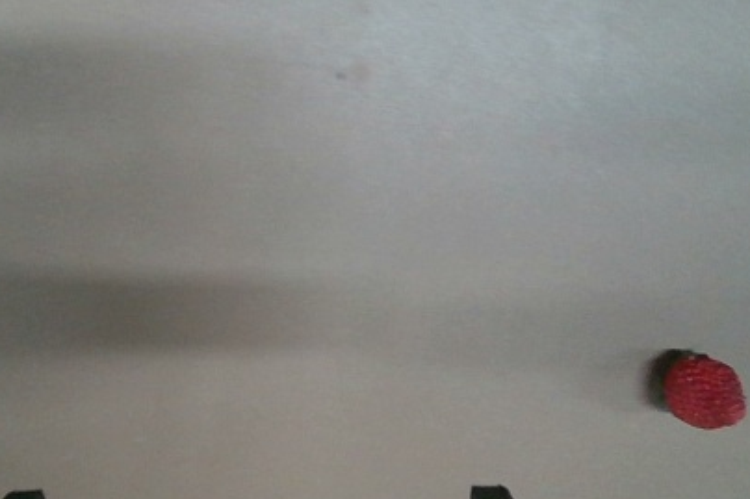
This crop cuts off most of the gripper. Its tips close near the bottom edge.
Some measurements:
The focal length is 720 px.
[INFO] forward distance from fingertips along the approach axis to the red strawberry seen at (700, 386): 13.4 centimeters
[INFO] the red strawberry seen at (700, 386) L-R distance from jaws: right by 17.8 centimeters
